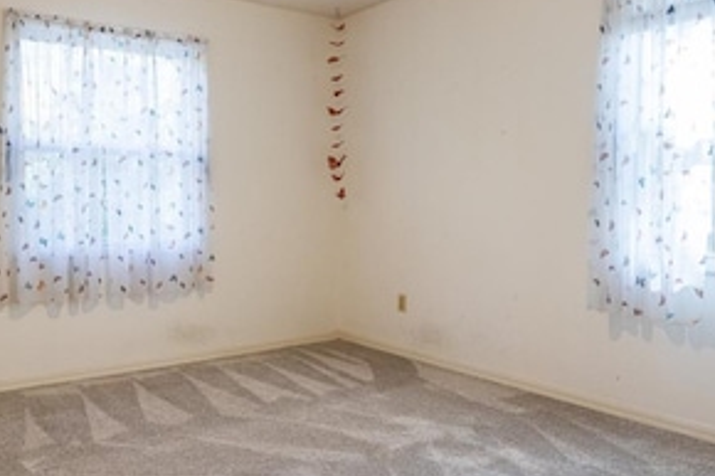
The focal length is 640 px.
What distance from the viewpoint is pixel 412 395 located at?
3361 millimetres

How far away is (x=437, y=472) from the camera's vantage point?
2.44 meters

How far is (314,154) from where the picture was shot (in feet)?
14.8

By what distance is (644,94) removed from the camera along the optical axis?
300 centimetres

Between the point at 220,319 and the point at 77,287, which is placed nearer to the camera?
the point at 77,287

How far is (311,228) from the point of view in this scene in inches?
178

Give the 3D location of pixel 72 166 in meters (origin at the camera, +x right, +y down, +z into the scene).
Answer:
(-1.56, -0.39, 3.26)

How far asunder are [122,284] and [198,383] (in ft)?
2.33

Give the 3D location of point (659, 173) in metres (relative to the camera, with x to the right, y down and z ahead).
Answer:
(1.25, -0.28, 2.95)

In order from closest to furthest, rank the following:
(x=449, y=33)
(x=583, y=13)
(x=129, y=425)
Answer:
1. (x=129, y=425)
2. (x=583, y=13)
3. (x=449, y=33)

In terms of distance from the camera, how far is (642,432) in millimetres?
2973

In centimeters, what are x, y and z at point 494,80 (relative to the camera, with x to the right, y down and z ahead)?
(72, -88, 367)

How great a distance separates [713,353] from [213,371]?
2434 mm

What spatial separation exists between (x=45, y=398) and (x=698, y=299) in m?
2.99

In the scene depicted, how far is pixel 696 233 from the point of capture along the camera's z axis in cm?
286

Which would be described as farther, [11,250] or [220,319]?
[220,319]

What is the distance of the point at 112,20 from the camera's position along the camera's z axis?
346 cm

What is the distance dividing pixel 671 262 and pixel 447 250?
129cm

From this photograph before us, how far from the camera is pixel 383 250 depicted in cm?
436

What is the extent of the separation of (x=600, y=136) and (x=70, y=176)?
2667 mm

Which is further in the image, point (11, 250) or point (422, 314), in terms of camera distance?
point (422, 314)

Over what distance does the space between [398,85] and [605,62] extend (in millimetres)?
1402

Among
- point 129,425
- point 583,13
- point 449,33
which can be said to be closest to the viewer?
point 129,425
